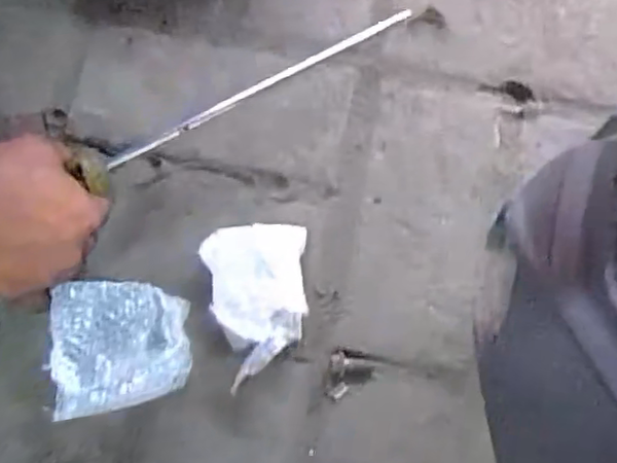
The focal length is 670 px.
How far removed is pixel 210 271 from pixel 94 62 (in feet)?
0.589

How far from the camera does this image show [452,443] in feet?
1.426

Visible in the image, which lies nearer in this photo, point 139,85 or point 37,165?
point 37,165

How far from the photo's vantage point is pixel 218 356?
1.411ft

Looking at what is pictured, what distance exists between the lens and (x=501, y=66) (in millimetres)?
506

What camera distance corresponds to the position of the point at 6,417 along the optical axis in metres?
0.414

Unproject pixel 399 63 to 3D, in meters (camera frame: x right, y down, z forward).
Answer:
(0.067, -0.123, 0.497)

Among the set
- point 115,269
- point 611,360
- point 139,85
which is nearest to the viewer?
point 611,360

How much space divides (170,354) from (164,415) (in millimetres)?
46

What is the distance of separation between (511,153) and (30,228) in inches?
12.98

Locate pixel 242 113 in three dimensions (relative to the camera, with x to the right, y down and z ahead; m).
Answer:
(-0.047, -0.084, 0.479)

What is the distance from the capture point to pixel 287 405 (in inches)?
16.98

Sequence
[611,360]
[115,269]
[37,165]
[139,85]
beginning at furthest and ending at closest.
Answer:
[139,85], [115,269], [37,165], [611,360]

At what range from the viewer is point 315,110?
1.587 ft

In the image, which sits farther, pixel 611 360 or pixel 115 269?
pixel 115 269

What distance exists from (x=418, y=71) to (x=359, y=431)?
0.845 feet

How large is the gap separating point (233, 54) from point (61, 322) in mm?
222

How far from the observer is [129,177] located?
44.9 cm

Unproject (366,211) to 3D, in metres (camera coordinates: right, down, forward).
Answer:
(0.040, -0.014, 0.468)

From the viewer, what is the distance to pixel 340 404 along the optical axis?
435mm

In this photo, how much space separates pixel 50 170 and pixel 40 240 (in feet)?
0.137

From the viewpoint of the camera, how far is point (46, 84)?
0.479 metres

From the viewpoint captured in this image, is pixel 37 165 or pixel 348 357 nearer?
pixel 37 165
